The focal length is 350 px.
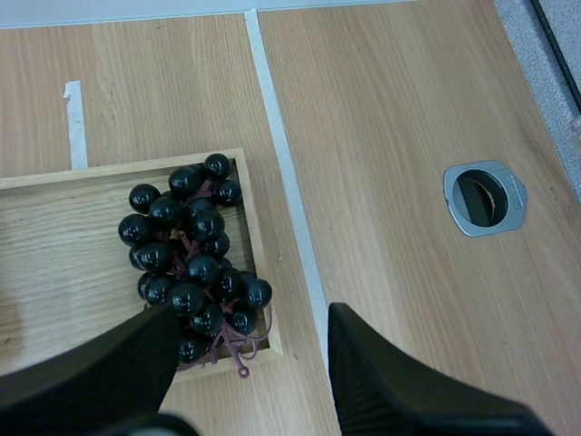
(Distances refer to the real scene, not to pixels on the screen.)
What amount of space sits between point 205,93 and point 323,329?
0.224 metres

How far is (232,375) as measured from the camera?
0.256m

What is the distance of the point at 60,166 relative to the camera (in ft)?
0.907

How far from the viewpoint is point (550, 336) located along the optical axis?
29.6 cm

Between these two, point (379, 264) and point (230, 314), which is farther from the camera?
point (379, 264)

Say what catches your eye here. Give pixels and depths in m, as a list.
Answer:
- grapes (186, 255): 0.230 m
- grey grommet (484, 197): 0.321 m

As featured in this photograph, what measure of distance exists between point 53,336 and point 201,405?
113mm

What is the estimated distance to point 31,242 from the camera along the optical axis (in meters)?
0.252

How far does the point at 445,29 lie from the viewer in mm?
360

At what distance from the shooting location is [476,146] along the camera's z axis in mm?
331

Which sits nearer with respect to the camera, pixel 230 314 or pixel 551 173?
pixel 230 314

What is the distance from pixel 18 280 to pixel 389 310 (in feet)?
0.903

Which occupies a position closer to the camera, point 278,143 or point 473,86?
point 278,143

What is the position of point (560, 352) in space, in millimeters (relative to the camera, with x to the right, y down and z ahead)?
(224, 111, 294)

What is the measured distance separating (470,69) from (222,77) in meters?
0.247

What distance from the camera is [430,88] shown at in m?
0.340

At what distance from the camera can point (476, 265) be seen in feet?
0.992

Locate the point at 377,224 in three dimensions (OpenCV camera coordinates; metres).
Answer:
(0.070, 0.003, 0.299)
